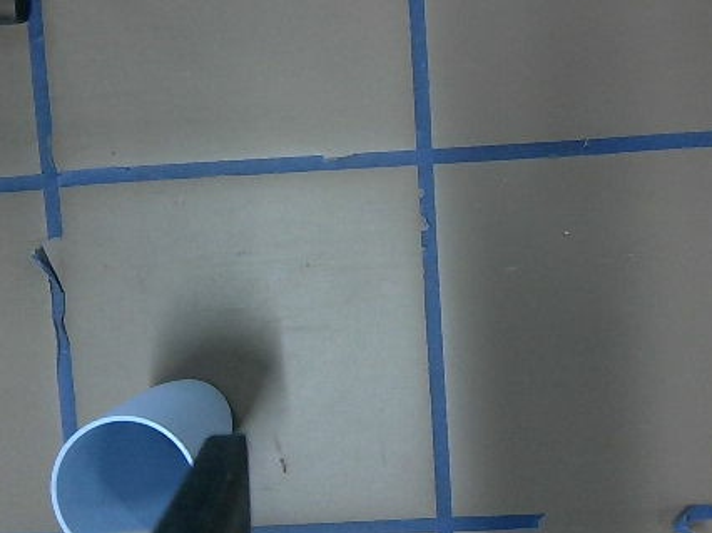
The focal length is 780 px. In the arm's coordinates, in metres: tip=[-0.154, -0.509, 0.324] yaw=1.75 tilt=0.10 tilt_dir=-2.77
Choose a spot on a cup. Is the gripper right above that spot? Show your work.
Cup: pixel (119, 470)
Where the gripper would land: (454, 258)
Error right in the image ~ -0.201 m
Error up in the image ~ -0.115 m
Image right, in the arm's axes = (cos(yaw), sin(yaw)) = (cos(1.75), sin(1.75)) = (-0.178, 0.984)
Image up, in the arm's axes = (-sin(yaw), cos(yaw)) = (-0.984, -0.178)
Move = error right * image right + error up * image up = -0.201 * (-0.178, 0.984) + (-0.115) * (-0.984, -0.178) = (0.149, -0.177) m
Target = tip + move = (-0.154, -0.509) + (0.149, -0.177) = (-0.005, -0.686) m
Distance to move = sqrt(0.149**2 + (-0.177)**2) = 0.231 m
Lined up (within 0.02 m)? 0.231 >= 0.02, so no
